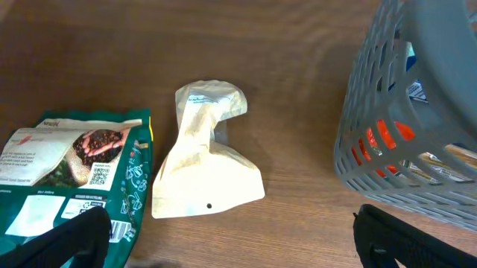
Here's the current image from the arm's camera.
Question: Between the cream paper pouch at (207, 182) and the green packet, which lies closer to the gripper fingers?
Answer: the cream paper pouch

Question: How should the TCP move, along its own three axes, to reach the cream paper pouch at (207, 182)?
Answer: left 0.041 m, down 0.122 m, forward 0.185 m

